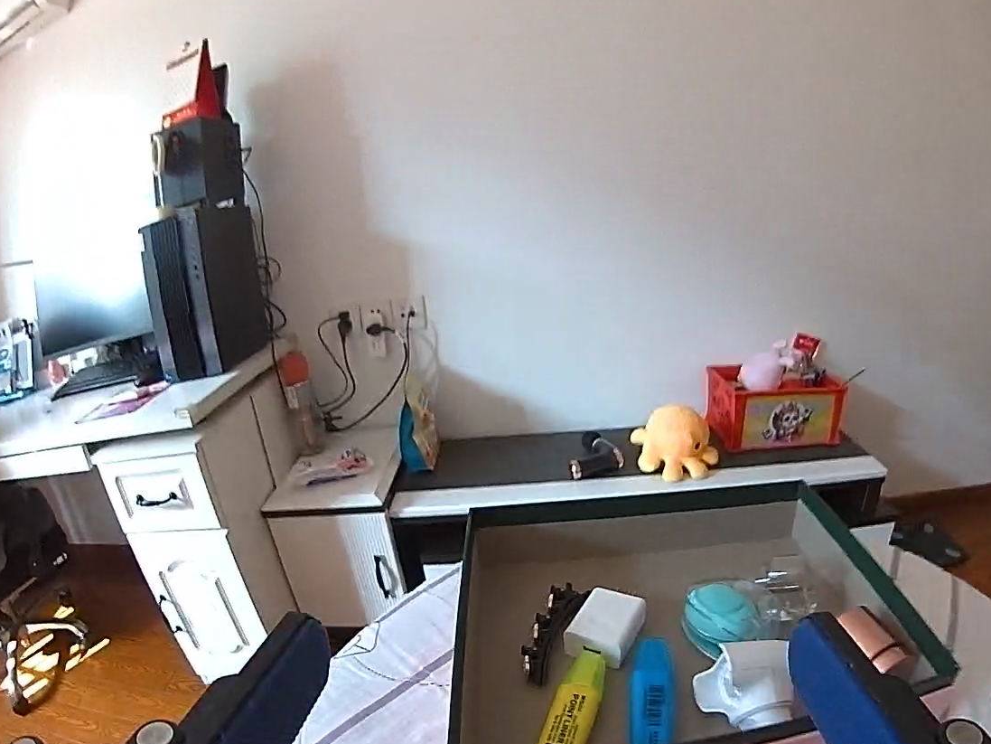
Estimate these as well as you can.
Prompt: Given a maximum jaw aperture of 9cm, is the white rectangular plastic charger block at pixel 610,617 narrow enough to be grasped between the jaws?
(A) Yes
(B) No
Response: (A) Yes

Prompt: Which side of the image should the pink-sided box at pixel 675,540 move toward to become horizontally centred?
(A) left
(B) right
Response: (A) left

